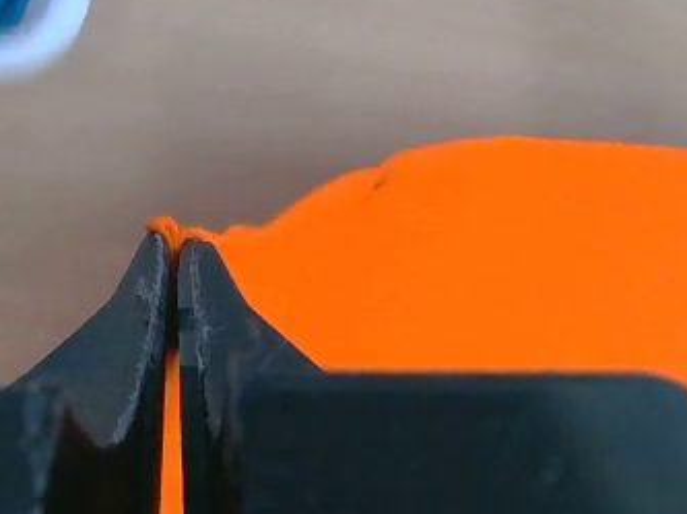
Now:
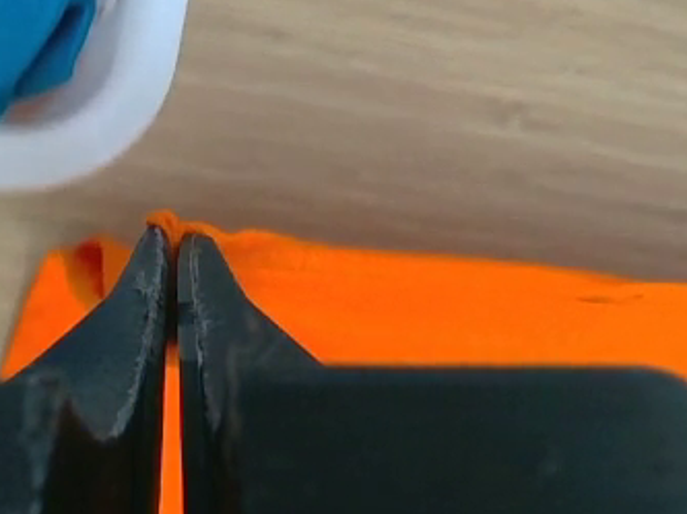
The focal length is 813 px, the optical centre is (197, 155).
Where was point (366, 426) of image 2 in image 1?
on the gripper
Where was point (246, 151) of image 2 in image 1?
[143, 96]
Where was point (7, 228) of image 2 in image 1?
out of view
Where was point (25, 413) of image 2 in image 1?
on the gripper
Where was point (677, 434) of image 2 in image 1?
on the gripper
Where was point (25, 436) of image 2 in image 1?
on the gripper
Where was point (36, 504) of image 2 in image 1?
on the gripper
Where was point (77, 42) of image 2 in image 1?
out of view
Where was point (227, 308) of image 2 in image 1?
on the gripper
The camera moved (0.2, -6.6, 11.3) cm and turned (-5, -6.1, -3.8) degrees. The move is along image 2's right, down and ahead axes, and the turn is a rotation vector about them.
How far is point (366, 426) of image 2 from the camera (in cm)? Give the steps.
Same point in image 1: it moves with the camera, so can't triangulate
Depth by eye ≈ 3.3 cm
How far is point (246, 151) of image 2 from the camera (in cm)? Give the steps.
Same point in image 1: (143, 96)
Lens distortion: small
Without the rotation = (143, 96) rotated by (5, 6.1, 3.8) degrees = (236, 24)
Disparity in y = 24 - 151 = -127 px
Pixels from centre = 24 - 155 = -131 px
Depth = (focal length · move down - pixels from centre · move ahead) / disparity = (813 · (-6.6) - (-131) · 11.3) / (-127) = (-5365.8 - (-1480.3)) / (-127) = -3885.5 / (-127) = 30.6 cm
